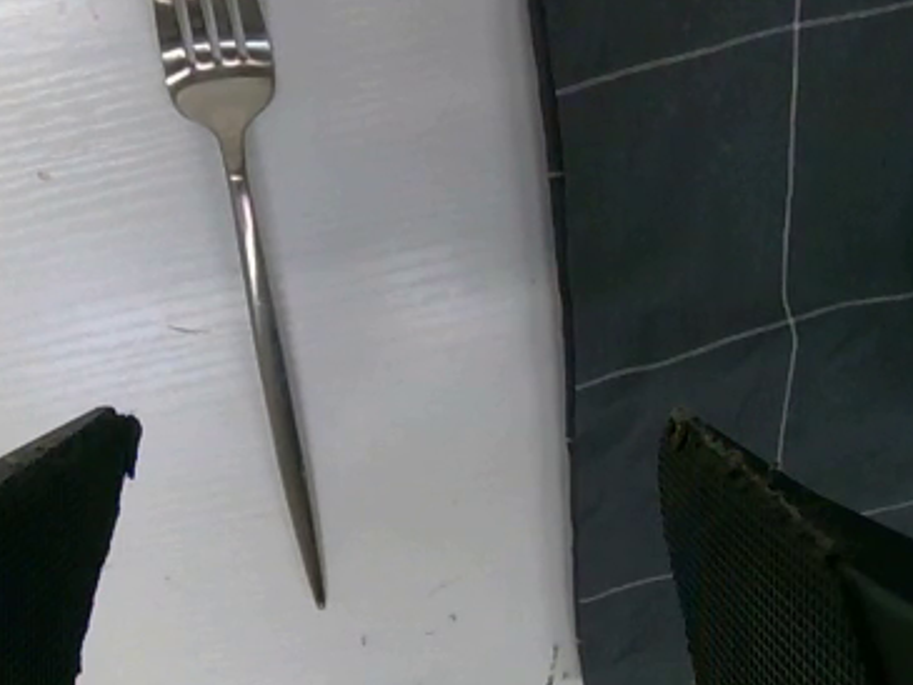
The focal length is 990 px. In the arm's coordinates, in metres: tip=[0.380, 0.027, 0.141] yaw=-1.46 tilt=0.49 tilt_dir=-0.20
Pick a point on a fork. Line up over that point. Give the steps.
Fork: pixel (216, 51)
Spot straight below the gripper: (329, 184)
Offset right in the image ≈ -0.027 m
Offset up in the image ≈ 0.036 m
Image right, in the arm's axes = (cos(yaw), sin(yaw)) = (cos(-1.46), sin(-1.46)) = (0.111, -0.994)
Image up, in the arm's axes = (-sin(yaw), cos(yaw)) = (0.994, 0.111)
Move = offset right × image right + offset up × image up = -0.027 × (0.111, -0.994) + 0.036 × (0.994, 0.111) = (0.033, 0.031) m
Goal = tip + move = (0.380, 0.027) + (0.033, 0.031) = (0.413, 0.058) m
Distance to move = √(0.033² + 0.031²) = 0.045 m
Lined up before the move (within 0.02 m)? 0.045 ≥ 0.02, so no
